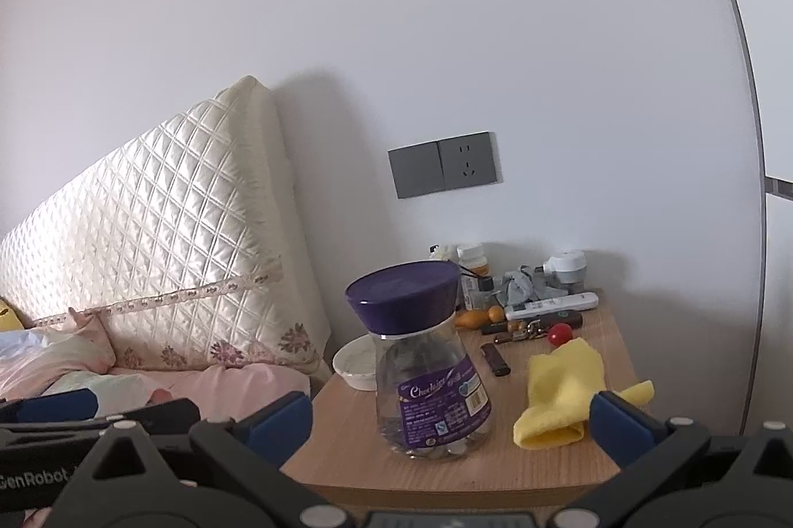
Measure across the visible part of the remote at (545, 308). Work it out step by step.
Actual size ≈ 14.1 cm
Edges: (506, 315), (598, 299)
Apparent size = √((598 - 506)² + (315 - 299)²) = 93 px
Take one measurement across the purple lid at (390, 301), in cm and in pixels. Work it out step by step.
Actual size ≈ 8.4 cm
Edges: (354, 310), (457, 287)
Apparent size = √((457 - 354)² + (310 - 287)²) = 106 px
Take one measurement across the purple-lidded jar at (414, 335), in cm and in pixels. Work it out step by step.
Actual size ≈ 17.6 cm
Edges: (398, 265), (443, 457)
Apparent size = √((443 - 398)² + (457 - 265)²) = 197 px
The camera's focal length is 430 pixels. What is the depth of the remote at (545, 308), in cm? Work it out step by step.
Distance = focal length × actual size / apparent size = 430 × 14.1 / 93 = 65.2 cm
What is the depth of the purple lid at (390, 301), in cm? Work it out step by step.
Distance = focal length × actual size / apparent size = 430 × 8.4 / 106 = 34.1 cm
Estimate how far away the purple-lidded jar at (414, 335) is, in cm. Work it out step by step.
Distance = focal length × actual size / apparent size = 430 × 17.6 / 197 = 38.4 cm
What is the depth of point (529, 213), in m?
0.681
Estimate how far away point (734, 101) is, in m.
0.541
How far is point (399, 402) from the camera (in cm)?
35.5
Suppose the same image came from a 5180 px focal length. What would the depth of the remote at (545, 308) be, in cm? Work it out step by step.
Distance = focal length × actual size / apparent size = 5180 × 14.1 / 93 = 785.4 cm
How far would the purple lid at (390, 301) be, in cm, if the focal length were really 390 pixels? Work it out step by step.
Distance = focal length × actual size / apparent size = 390 × 8.4 / 106 = 30.9 cm
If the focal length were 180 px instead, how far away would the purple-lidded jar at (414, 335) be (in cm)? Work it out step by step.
Distance = focal length × actual size / apparent size = 180 × 17.6 / 197 = 16.1 cm
